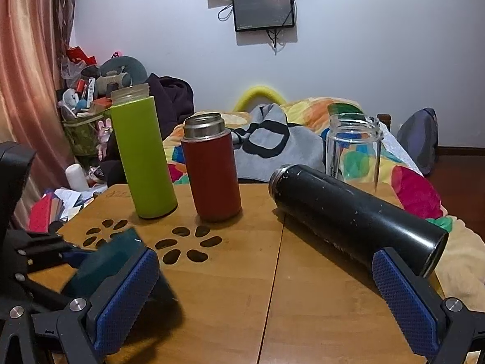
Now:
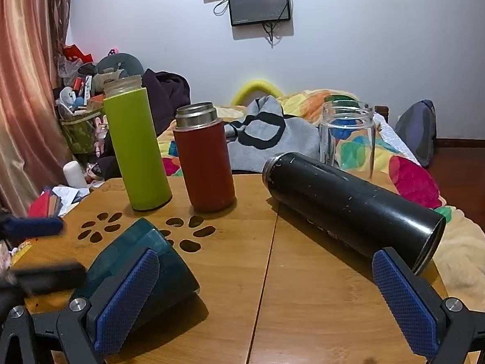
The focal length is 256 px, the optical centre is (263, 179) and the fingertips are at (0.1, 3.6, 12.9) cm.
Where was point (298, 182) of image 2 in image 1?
[305, 194]
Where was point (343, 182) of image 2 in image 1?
[349, 196]
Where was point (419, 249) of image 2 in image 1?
[422, 263]
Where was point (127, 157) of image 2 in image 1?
[134, 165]
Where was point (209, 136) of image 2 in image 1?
[217, 147]
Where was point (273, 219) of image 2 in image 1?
[279, 230]
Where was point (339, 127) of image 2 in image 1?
[345, 140]
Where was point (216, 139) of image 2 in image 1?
[224, 151]
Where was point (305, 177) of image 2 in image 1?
[313, 190]
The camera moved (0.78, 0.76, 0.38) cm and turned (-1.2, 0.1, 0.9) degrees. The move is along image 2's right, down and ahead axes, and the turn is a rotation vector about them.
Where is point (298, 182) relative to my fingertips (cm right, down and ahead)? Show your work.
Match in image 1: (305, 194)
Lens distortion: small
With the camera's turn undone = (305, 194) rotated by (1.2, -0.1, -0.9) degrees = (305, 188)
Disparity in x = 305 - 298 = 7 px, too small to triangulate
Depth ≈ 26.0 cm
Right of the camera = (x - centre x) * depth / focal length = (298 - 263) * 26.0 / 256 = 3.6 cm
Down from the camera = (y - centre y) * depth / focal length = (182 - 179) * 26.0 / 256 = 0.3 cm
From the fingertips = (right, down, depth) - fingertips = (3.6, 0.3, 26.0) - (0.1, 3.6, 12.9) = (3.5, -3.3, 13.1) cm
Between the fingers? no
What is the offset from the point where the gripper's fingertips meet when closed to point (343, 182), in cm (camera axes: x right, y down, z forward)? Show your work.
Match in image 1: (349, 196)
Lens distortion: small
With the camera's turn undone = (349, 196) rotated by (1.2, -0.1, -0.9) degrees = (349, 189)
Disparity in y = 189 - 182 = 7 px, too small to triangulate
Depth ≈ 22.7 cm
Right of the camera ≈ 7.3 cm
Down from the camera ≈ 0.3 cm
From the fingertips = (right, down, depth) - fingertips = (7.3, 0.3, 22.7) - (0.1, 3.6, 12.9) = (7.2, -3.3, 9.8) cm
Between the fingers? no
